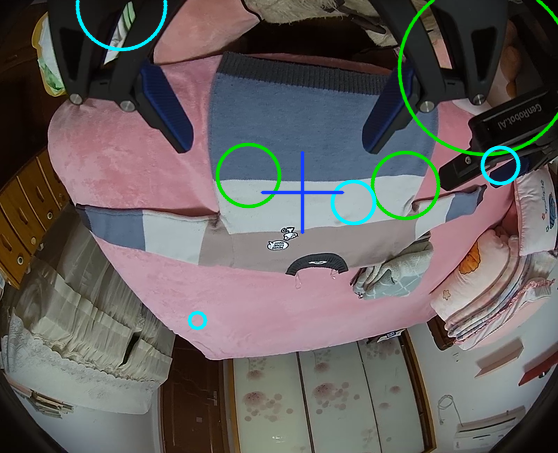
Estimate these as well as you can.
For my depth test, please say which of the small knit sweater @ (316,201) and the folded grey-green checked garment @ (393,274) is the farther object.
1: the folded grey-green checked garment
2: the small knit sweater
1
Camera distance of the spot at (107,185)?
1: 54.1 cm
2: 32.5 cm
2
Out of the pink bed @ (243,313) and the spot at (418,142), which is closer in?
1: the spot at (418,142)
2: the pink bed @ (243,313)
1
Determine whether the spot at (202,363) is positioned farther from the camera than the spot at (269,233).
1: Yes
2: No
1
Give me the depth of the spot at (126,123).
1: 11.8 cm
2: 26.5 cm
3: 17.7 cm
2
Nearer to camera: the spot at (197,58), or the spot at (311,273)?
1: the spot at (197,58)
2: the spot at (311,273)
1
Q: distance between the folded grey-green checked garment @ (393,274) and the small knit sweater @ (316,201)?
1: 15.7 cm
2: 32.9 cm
2
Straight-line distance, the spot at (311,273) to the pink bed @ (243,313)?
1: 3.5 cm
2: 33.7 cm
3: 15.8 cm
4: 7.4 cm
2
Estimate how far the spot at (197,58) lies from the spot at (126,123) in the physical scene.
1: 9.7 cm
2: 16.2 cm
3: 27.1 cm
2
